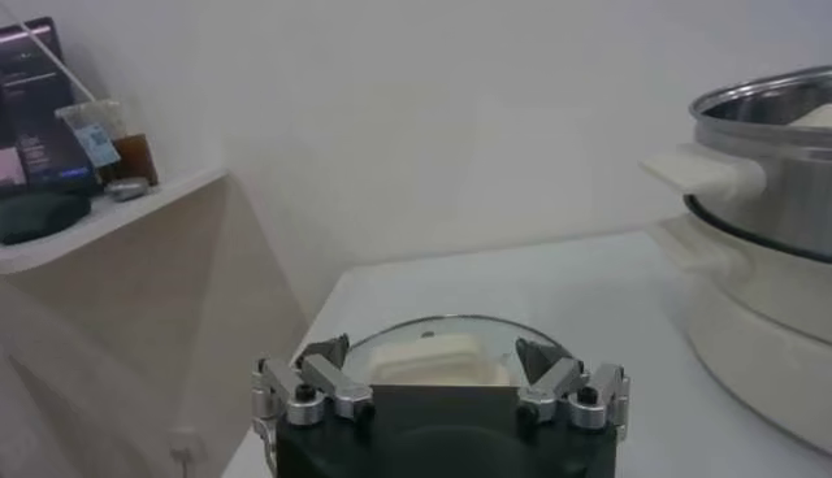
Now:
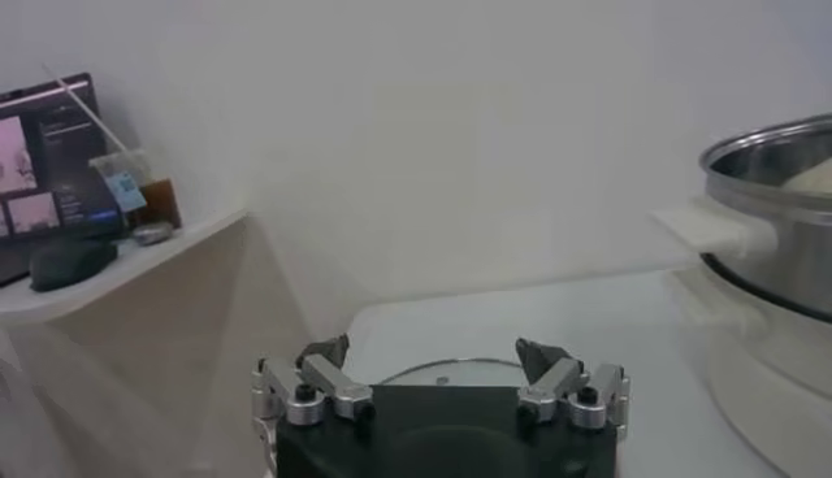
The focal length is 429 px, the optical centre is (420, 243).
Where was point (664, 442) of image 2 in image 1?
[645, 388]
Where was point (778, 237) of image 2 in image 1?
[766, 177]
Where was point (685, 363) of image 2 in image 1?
[666, 316]
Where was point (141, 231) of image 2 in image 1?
[115, 186]
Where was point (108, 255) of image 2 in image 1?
[80, 209]
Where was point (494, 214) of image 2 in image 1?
[481, 174]
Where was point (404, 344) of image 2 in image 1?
[390, 303]
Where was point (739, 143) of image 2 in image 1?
[728, 94]
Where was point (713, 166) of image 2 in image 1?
[703, 113]
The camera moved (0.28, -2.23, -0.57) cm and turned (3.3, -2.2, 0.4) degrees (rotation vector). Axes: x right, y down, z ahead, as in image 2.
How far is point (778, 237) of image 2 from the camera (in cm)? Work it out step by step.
Same point in image 1: (766, 177)
Lens distortion: small
Without the rotation = (766, 177) rotated by (-3.3, 2.2, -0.4) degrees = (791, 198)
Parallax in y = 198 - 237 = -39 px
Pixels from centre = 198 - 243 = -45 px
Depth = (focal length × move down - pixels from centre × move ahead) / parallax = (429 × (-2.23) - (-45) × (-0.57)) / (-39) = (-956.67 - 25.65) / (-39) = -982.32 / (-39) = 25.2 cm
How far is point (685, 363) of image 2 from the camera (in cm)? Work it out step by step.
Same point in image 1: (666, 316)
Lens distortion: small
Without the rotation = (666, 316) rotated by (-3.3, 2.2, -0.4) degrees = (692, 342)
Parallax in y = 342 - 363 = -21 px
Pixels from centre = 342 - 243 = 99 px
Depth = (focal length × move down - pixels from centre × move ahead) / parallax = (429 × (-2.23) - 99 × (-0.57)) / (-21) = (-956.67 - (-56.43)) / (-21) = -900.24 / (-21) = 42.9 cm
